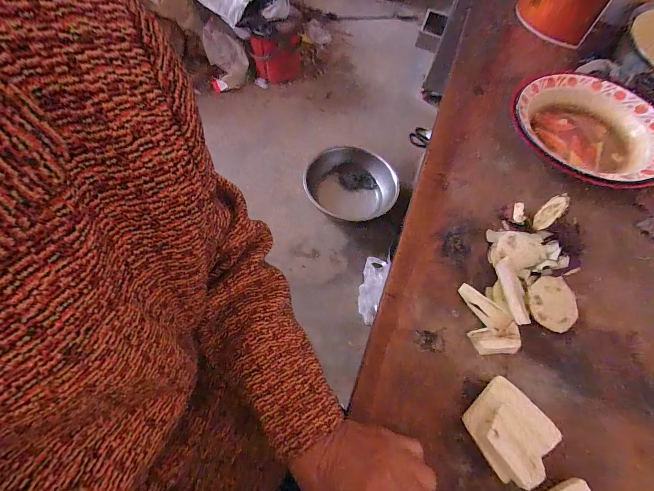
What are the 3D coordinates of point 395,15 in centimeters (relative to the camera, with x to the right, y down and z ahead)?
(35.2, -117.3, 163.2)

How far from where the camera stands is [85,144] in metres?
0.152

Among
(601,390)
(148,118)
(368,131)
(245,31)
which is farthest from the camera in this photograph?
(368,131)

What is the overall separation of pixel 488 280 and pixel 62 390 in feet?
1.274

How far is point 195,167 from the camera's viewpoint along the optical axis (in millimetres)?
199

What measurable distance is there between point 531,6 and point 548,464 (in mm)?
792

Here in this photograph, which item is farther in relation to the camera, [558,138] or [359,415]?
[558,138]

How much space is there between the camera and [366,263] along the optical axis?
1.045m

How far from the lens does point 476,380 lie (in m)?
0.325

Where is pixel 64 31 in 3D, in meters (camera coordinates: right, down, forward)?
(-0.114, -0.093, 0.139)

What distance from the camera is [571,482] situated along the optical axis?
27.5cm

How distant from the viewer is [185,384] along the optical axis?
254 mm

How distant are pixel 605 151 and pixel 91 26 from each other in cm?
61.7

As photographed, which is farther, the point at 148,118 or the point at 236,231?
the point at 236,231

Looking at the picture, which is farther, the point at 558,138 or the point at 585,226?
the point at 558,138

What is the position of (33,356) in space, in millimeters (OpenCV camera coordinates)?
(-127, 48, 138)

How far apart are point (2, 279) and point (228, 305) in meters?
0.175

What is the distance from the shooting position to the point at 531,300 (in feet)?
1.172

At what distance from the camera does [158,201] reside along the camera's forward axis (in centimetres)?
18.3

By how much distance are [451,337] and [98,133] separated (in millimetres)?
346

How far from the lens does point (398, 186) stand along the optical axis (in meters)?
1.110

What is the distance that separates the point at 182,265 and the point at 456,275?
0.993 feet

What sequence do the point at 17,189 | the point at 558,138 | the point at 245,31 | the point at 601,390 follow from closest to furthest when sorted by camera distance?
the point at 17,189, the point at 601,390, the point at 558,138, the point at 245,31
